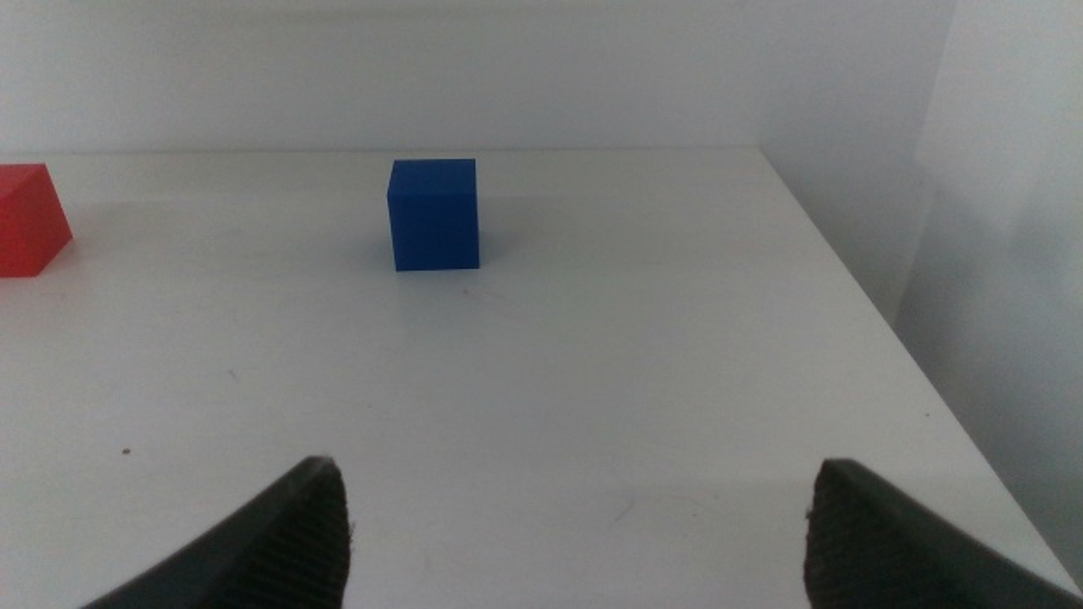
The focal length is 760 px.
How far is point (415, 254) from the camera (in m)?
0.464
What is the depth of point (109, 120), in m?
0.622
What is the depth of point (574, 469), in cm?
32.9
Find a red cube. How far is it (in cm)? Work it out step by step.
Location: (31, 220)
Endpoints: (36, 164), (36, 274)
Size in the image = 274 - 164 = 110 px
Physical size ≈ 6.7 cm
Distance from the camera = focal length * physical size / size in the image = 760 * 6.7 / 110 = 46.3 cm
